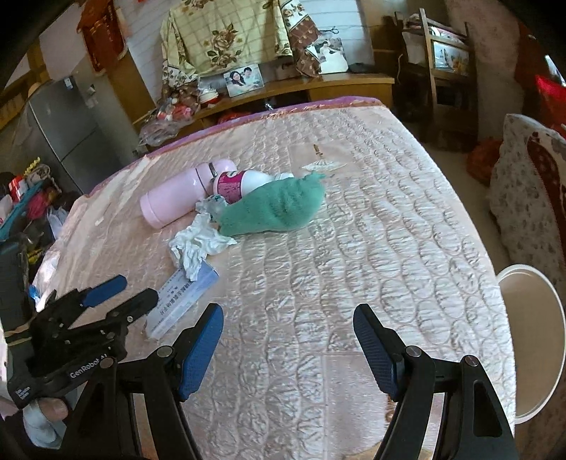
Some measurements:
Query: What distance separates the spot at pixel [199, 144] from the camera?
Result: Its depth is about 0.568m.
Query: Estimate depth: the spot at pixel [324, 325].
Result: 0.185m, roughly.
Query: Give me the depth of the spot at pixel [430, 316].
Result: 0.159m, roughly.
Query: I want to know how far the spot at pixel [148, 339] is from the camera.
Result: Approximately 0.216m.
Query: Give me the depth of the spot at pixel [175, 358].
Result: The depth is 0.070m.
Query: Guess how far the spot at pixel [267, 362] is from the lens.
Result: 0.176m.
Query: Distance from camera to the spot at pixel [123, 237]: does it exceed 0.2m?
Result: yes
